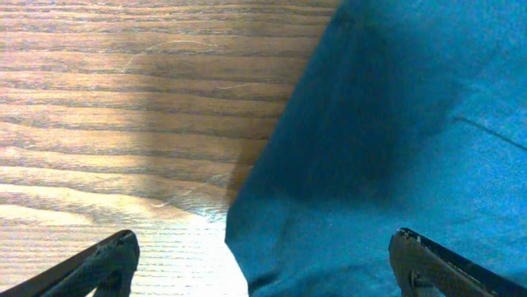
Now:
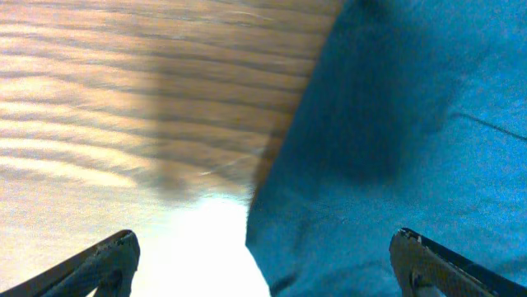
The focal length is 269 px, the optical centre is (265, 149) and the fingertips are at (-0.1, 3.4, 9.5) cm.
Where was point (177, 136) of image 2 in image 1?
[159, 153]
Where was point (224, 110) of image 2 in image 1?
[208, 124]
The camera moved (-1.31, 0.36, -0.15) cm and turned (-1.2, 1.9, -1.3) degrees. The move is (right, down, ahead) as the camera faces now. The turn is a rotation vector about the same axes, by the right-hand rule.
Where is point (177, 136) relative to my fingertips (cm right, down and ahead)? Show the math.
Same point in image 1: (159, 153)
Lens distortion: small
Corrected for the turn = (159, 153) rotated by (1.2, -1.9, 1.3) degrees = (149, 145)
Disparity in x = 149 − 177 = -28 px
Pixels from centre = 149 − 265 = -116 px
Depth = (focal length × move right − pixels from centre × move ahead) ÷ disparity = (269 × (-1.31) − (-116) × (-0.15)) ÷ (-28) = (-352.39 − 17.4) ÷ (-28) = -369.79 ÷ (-28) = 13.2 cm
Right of the camera = (x − centre x) × depth ÷ focal length = (177 − 265) × 13.2 ÷ 269 = -4.3 cm
Down from the camera = (y − centre y) × depth ÷ focal length = (136 − 149) × 13.2 ÷ 269 = -0.6 cm
From the fingertips = (right, down, depth) − fingertips = (-4.3, -0.6, 13.2) − (-0.1, 3.4, 9.5) = (-4.2, -4.0, 3.7) cm
Between the fingers? no
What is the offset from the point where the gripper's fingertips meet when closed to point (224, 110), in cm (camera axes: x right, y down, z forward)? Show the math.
Same point in image 1: (208, 124)
Lens distortion: small
Corrected for the turn = (208, 124) rotated by (1.2, -1.9, 1.3) degrees = (199, 117)
Disparity in x = 199 − 224 = -25 px
Pixels from centre = 199 − 265 = -66 px
Depth = (focal length × move right − pixels from centre × move ahead) ÷ disparity = (269 × (-1.31) − (-66) × (-0.15)) ÷ (-25) = (-352.39 − 9.9) ÷ (-25) = -362.29 ÷ (-25) = 14.5 cm
Right of the camera = (x − centre x) × depth ÷ focal length = (224 − 265) × 14.5 ÷ 269 = -2.2 cm
Down from the camera = (y − centre y) × depth ÷ focal length = (110 − 149) × 14.5 ÷ 269 = -2.1 cm
From the fingertips = (right, down, depth) − fingertips = (-2.2, -2.1, 14.5) − (-0.1, 3.4, 9.5) = (-2.1, -5.5, 5.0) cm
Between the fingers? no
